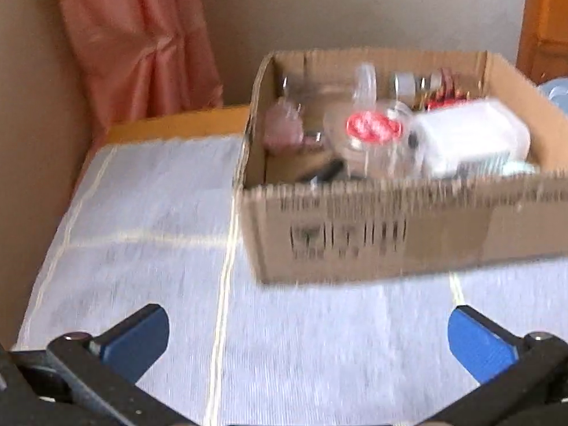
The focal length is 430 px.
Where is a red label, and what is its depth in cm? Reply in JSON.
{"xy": [372, 127], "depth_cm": 32.1}
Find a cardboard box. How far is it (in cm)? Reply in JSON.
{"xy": [337, 232], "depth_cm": 25.1}
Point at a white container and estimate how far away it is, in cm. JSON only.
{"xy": [472, 137], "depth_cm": 30.9}
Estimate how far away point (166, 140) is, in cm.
43.1
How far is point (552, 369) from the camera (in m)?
0.075
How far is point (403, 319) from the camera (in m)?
0.257
